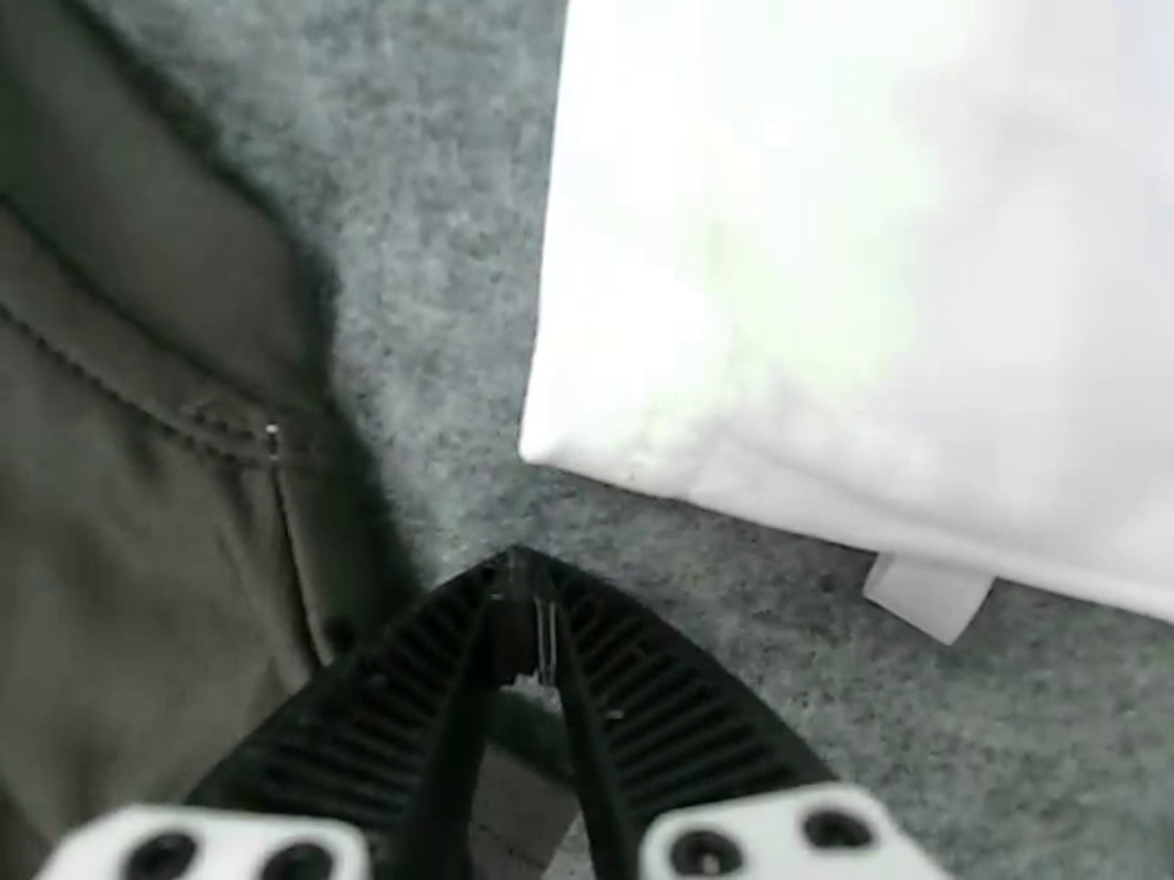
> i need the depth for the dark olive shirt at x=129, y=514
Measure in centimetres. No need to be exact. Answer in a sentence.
The distance between the lens and the dark olive shirt at x=129, y=514 is 10 cm.
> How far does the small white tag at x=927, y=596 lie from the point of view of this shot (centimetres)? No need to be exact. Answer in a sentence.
Seen from the camera, the small white tag at x=927, y=596 lies at a depth of 11 cm.
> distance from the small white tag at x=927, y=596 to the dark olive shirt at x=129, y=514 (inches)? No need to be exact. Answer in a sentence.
Measured in 3D, the distance from the small white tag at x=927, y=596 to the dark olive shirt at x=129, y=514 is 4 in.
